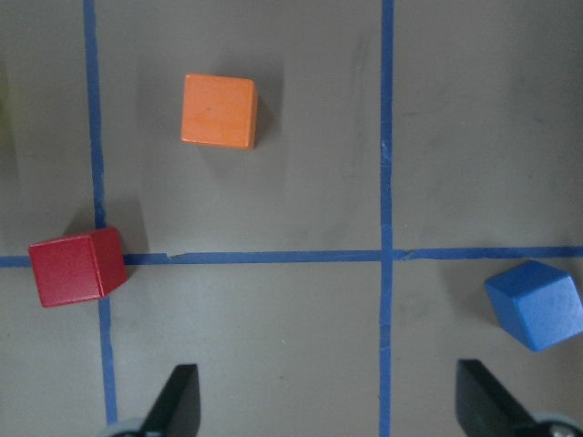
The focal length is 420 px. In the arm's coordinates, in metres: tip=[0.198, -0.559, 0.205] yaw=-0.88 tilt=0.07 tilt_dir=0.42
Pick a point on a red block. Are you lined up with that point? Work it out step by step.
Red block: at (77, 268)
Spot straight below the gripper: (303, 273)
Error right in the picture ≈ -0.169 m
Error up in the picture ≈ 0.018 m
Picture right, in the arm's axes = (cos(yaw), sin(yaw)) = (cos(-0.88), sin(-0.88)) = (0.637, -0.771)
Picture up, in the arm's axes = (-sin(yaw), cos(yaw)) = (0.771, 0.637)
Move = error right * picture right + error up * picture up = -0.169 * (0.637, -0.771) + 0.018 * (0.771, 0.637) = (-0.094, 0.142) m
New position = tip + move = (0.198, -0.559) + (-0.094, 0.142) = (0.104, -0.417) m
Length of the move = sqrt((-0.094)^2 + 0.142^2) = 0.170 m
Lined up (within 0.02 m)? 0.170 >= 0.02, so no
